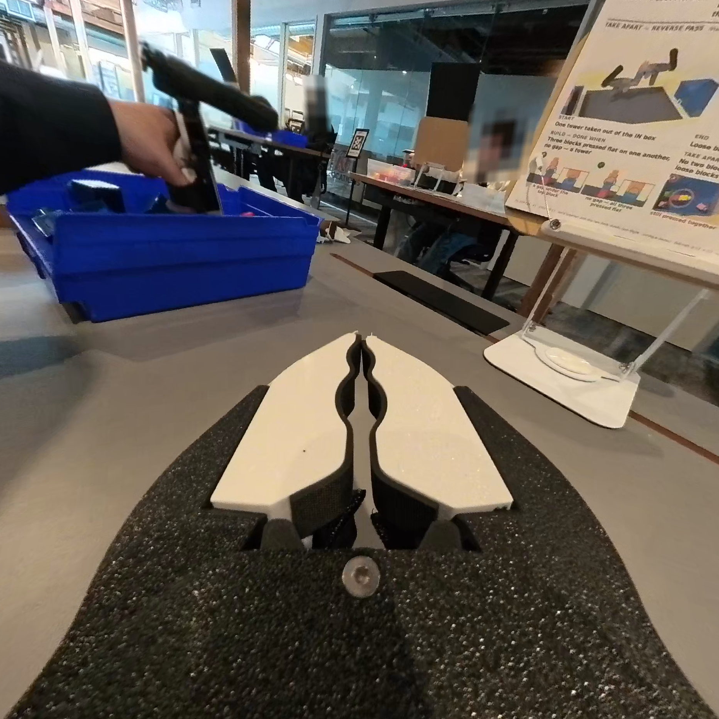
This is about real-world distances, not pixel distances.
Input: What's the straight distance from pixel (575, 61) over to pixel (515, 518)? Say it as you would aloud.
Output: Five hundred twenty millimetres.
Input: what depth is pixel (515, 518) at
Say it as you would aloud.
Output: Sixty millimetres.
Input: What's the distance to pixel (90, 68) from the camera position? Say it as you would aloud.
Output: Five thousand seventy-one millimetres.
Input: Which of pixel (431, 179) and pixel (85, 562) is at the greater distance from the camera?
Output: Pixel (431, 179).
Input: What depth does the camera see pixel (575, 61) at? Say it as you would aloud.
Output: Three hundred fifty-six millimetres.
Input: At what distance from the camera does pixel (707, 397) appear? Say it as you would aloud.
Output: Two thousand sixty millimetres.
